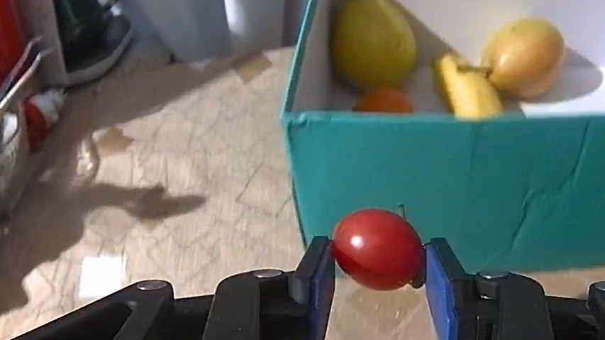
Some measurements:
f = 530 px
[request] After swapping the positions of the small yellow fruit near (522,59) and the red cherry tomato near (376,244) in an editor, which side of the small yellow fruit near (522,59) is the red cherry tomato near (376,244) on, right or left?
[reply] Right.
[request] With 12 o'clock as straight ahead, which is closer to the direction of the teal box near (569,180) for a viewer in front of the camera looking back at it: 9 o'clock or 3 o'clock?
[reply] 9 o'clock.
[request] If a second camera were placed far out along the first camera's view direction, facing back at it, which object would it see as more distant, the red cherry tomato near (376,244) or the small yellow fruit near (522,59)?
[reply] The red cherry tomato.
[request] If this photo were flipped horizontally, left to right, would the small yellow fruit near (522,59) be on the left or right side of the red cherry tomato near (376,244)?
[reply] Left.
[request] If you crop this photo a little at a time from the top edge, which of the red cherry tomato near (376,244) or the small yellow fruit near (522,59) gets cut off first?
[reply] The small yellow fruit.
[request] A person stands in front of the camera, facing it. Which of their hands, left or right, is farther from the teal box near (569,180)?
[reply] Right.
